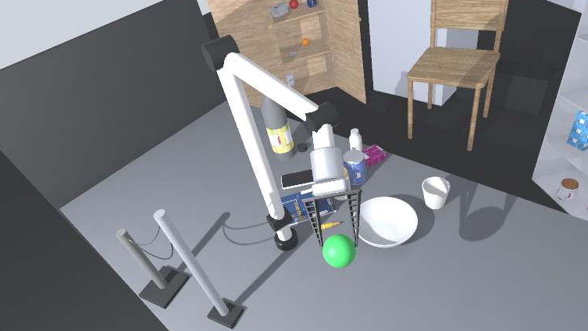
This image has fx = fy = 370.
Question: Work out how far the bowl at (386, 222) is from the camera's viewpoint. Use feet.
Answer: 3.8

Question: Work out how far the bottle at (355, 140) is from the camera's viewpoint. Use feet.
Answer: 4.5

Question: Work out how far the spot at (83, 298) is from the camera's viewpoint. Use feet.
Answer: 6.5

